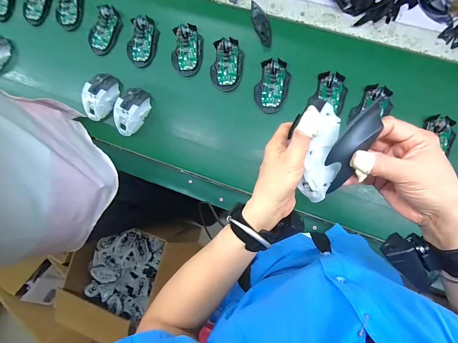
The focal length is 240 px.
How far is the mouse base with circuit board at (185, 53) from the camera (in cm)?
57.3
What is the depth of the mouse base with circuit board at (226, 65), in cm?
56.1
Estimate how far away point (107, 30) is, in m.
0.59
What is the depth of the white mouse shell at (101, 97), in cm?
59.6
